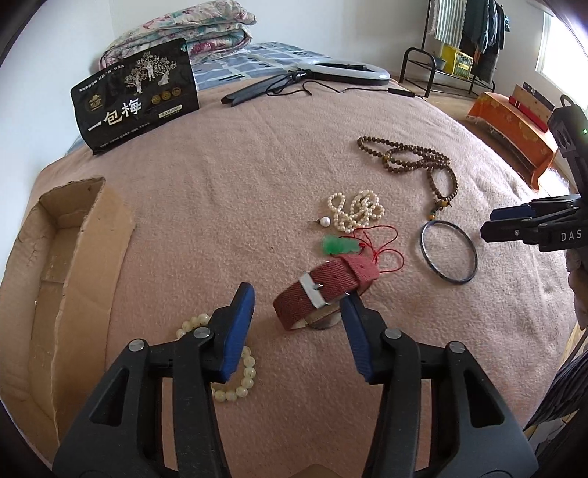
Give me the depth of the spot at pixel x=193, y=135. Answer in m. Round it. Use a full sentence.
The spot at pixel x=193, y=135 is at a depth of 0.29 m.
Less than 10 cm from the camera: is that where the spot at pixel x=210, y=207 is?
no
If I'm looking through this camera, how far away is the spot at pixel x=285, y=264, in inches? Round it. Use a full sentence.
The distance from the camera to the spot at pixel x=285, y=264 is 7 in.
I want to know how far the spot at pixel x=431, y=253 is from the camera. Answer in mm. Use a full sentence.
From the lens, the spot at pixel x=431, y=253 is about 172 mm away.
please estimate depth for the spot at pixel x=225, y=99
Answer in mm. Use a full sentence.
The distance from the camera to the spot at pixel x=225, y=99 is 346 mm.
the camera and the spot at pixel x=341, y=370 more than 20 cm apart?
no
